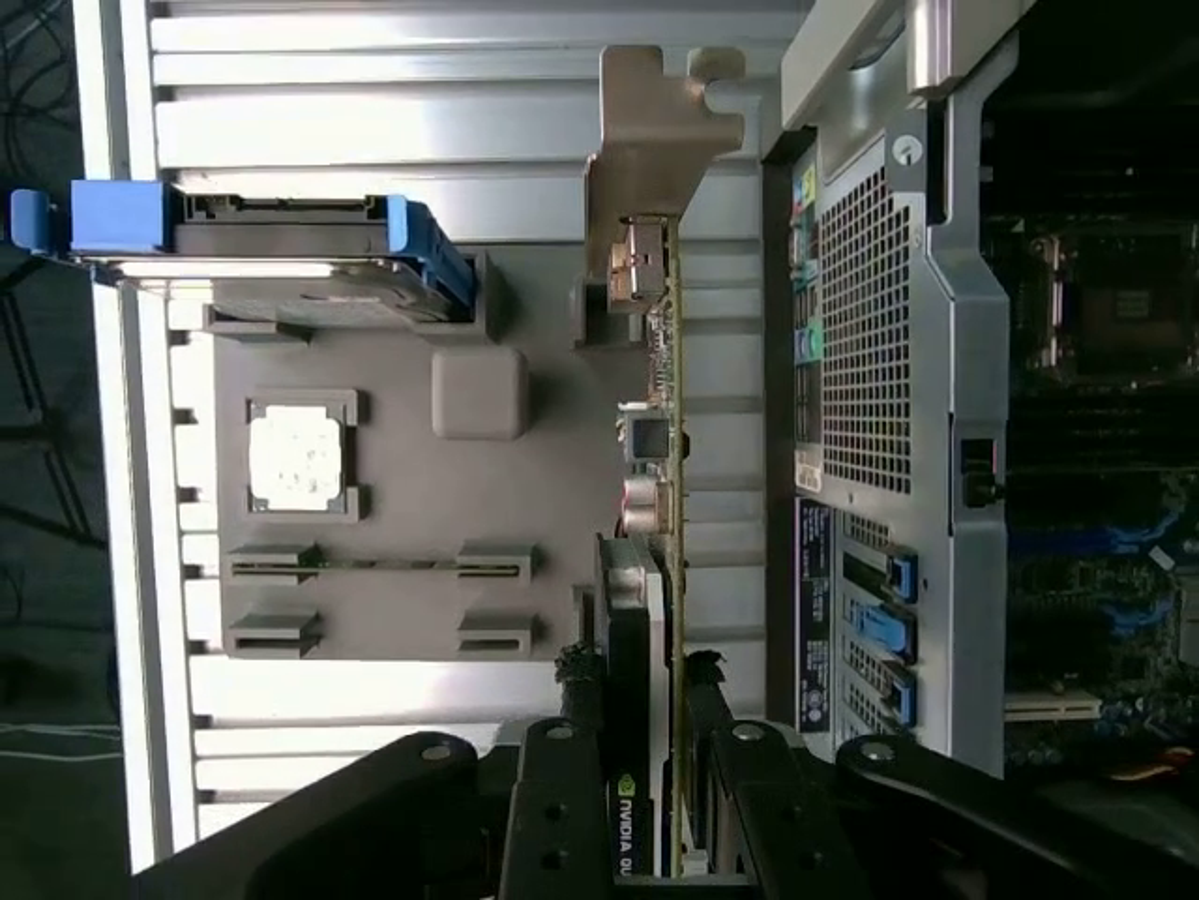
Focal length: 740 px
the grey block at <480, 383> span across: 30mm.
